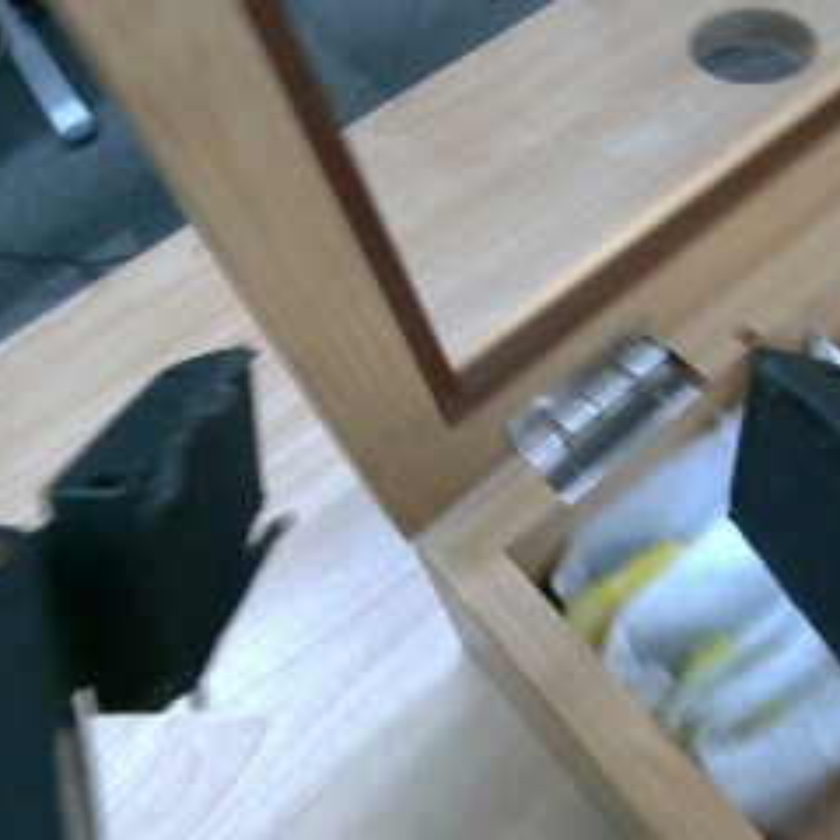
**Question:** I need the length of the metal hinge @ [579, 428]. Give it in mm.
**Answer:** It comes to about 37 millimetres.

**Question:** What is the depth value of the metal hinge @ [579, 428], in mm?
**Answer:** Depth: 151 millimetres.

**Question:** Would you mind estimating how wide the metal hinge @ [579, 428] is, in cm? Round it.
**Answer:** 2 centimetres or so.

